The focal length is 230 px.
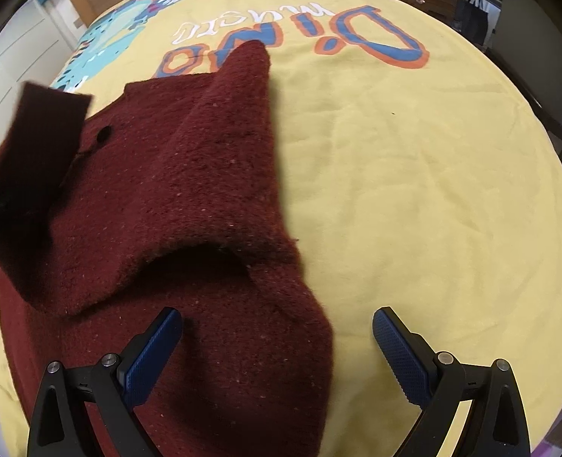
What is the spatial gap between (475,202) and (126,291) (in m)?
0.256

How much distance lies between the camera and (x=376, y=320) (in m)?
0.107

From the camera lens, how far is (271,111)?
169 mm

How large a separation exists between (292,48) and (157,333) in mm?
276

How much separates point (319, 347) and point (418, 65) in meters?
0.290

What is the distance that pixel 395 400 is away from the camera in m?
0.097

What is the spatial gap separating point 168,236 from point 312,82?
0.170m

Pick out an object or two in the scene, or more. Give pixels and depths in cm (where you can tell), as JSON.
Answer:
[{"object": "orange-and-blue lettering", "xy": [379, 39]}, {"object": "yellow cloth", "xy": [416, 179], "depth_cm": 13.8}]

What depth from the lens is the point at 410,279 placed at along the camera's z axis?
11.9 centimetres

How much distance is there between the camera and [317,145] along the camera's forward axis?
15.3 cm

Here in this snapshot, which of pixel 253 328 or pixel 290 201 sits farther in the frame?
pixel 290 201

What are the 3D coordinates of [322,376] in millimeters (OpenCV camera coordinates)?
(22, 78, 105)

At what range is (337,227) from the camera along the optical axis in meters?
0.133

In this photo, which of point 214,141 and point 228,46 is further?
point 228,46

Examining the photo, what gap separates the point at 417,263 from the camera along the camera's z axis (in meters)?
0.121

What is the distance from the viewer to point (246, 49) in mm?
152

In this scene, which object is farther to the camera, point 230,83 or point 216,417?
point 230,83

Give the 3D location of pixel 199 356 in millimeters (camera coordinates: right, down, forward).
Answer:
(-47, 73, 113)
